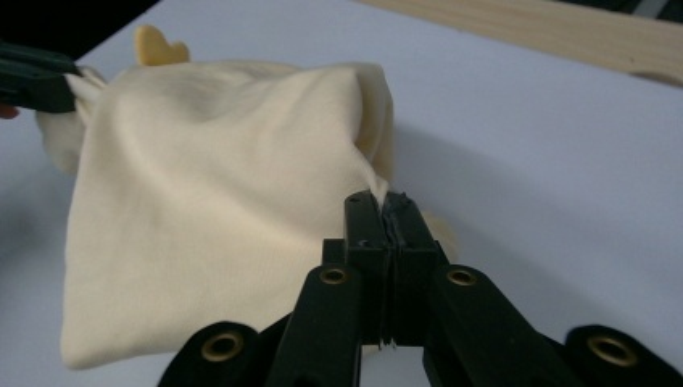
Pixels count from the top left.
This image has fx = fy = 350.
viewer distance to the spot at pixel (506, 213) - 21.4 cm
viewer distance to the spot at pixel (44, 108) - 20.0 cm
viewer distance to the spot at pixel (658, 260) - 18.2 cm
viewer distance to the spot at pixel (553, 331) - 17.6 cm
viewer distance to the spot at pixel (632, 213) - 19.7 cm
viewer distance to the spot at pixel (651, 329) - 16.8 cm
